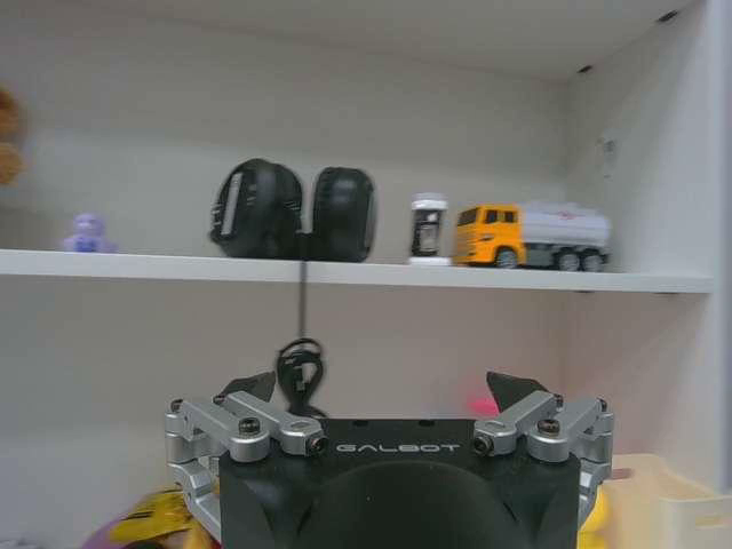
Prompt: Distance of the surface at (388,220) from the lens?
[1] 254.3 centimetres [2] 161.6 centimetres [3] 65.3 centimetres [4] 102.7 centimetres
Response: 3

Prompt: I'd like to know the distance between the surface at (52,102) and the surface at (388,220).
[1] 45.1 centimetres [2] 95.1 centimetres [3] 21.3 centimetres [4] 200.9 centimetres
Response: 1

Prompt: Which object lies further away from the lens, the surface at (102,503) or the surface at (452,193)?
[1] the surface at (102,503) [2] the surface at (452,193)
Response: 2

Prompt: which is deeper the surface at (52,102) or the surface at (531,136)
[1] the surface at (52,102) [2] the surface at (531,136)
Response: 2

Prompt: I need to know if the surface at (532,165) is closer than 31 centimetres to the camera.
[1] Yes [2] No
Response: 2

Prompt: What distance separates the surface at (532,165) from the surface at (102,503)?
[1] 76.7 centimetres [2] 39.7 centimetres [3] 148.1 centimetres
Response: 1

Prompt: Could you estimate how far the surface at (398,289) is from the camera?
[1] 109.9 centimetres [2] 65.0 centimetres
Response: 2

